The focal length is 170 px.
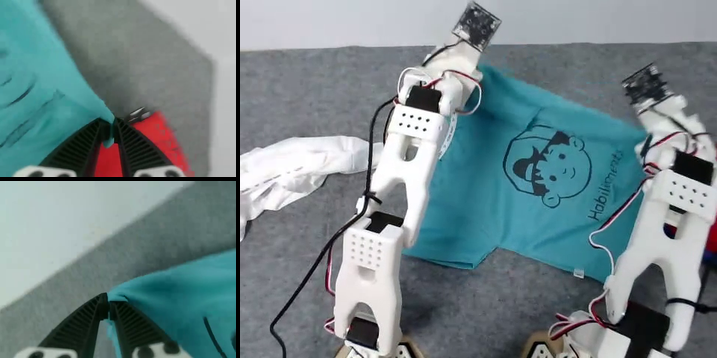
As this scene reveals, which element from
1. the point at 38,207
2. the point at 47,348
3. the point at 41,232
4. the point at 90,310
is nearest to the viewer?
the point at 47,348

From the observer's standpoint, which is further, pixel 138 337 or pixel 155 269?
pixel 155 269

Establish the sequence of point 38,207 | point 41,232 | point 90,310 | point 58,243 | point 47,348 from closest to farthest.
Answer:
point 47,348 → point 90,310 → point 38,207 → point 41,232 → point 58,243

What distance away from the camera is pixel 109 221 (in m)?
0.313

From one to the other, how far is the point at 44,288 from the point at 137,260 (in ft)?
0.598

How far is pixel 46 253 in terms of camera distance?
0.963 ft

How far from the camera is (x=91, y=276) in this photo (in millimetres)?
294

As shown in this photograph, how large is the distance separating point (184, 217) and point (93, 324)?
10.39 inches

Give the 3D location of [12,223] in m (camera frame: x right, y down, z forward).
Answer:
(-0.147, -0.065, 0.233)

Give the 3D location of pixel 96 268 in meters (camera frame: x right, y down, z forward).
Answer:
(-0.038, -0.003, 0.300)

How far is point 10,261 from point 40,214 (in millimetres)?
95

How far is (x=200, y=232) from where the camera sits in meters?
0.268

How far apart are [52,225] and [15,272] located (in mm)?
106

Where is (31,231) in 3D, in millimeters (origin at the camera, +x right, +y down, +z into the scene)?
(-131, -59, 256)

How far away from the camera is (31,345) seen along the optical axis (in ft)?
0.879

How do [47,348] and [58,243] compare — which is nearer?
[47,348]

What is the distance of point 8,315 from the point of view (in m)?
0.310

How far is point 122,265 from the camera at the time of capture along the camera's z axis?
0.933 feet

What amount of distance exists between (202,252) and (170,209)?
10.9 centimetres

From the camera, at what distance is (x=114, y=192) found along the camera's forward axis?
276mm

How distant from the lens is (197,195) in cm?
30.7

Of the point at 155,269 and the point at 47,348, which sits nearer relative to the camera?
the point at 47,348

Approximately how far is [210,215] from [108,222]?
0.175 meters
